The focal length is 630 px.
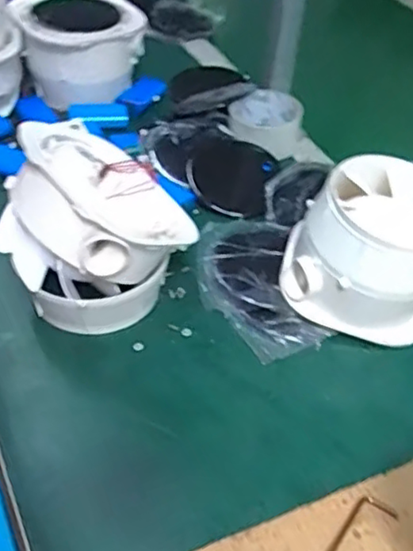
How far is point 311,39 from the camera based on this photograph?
1.493 meters

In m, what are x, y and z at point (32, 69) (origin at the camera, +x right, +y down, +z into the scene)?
(-0.210, -0.249, 0.789)

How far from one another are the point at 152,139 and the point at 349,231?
329 millimetres

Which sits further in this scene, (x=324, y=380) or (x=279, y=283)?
(x=279, y=283)

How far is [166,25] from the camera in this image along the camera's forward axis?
102.0 cm

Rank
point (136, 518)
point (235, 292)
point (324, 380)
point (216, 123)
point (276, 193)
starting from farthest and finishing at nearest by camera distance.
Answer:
point (216, 123) > point (276, 193) > point (235, 292) > point (324, 380) > point (136, 518)

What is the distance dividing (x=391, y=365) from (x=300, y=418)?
0.097 m

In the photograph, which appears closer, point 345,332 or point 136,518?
point 136,518

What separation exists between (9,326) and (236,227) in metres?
0.237

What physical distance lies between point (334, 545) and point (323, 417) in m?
0.109

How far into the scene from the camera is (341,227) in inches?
19.73

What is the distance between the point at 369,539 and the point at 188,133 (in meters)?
0.499

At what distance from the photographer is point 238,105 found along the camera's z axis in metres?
0.783

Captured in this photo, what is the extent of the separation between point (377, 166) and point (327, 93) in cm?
110.2

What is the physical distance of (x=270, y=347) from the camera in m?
0.532

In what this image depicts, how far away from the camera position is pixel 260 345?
0.534m

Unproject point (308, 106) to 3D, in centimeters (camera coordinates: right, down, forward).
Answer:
(25.9, -42.6, 160.0)

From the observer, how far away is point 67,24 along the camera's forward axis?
32.31 inches

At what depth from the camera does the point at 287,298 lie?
0.549 metres

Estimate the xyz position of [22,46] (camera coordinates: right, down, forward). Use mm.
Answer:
(-216, -269, 769)

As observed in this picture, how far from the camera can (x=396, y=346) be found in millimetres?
542

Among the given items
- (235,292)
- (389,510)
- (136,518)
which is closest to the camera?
(389,510)

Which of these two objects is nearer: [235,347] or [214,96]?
[235,347]
